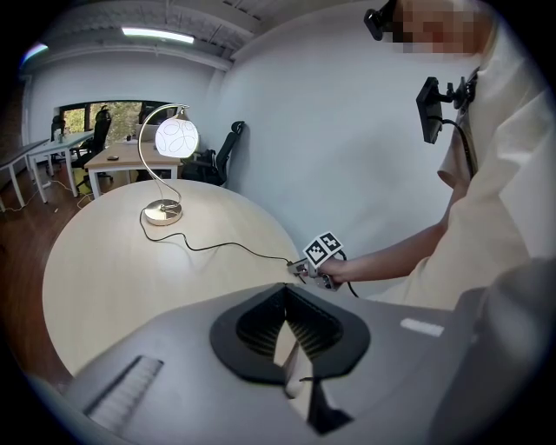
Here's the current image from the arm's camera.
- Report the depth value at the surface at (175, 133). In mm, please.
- Its depth is about 257 millimetres.
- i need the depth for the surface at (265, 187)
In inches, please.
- The surface at (265, 187) sits about 47.7 inches away.
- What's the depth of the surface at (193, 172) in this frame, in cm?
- Maybe 135.7 centimetres.
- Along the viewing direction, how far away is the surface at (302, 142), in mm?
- 872 millimetres from the camera.
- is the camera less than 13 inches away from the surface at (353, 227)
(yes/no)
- no
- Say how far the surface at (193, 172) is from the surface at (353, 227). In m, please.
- I'd say 1.724 metres.
